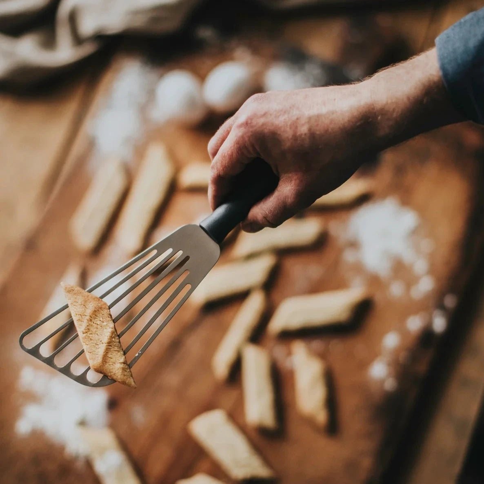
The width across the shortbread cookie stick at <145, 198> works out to 35 millimeters.
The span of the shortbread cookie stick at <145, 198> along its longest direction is 112 millimeters.
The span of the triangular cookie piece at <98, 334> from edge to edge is 25 millimeters.
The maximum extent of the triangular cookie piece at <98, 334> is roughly 81 millimeters.
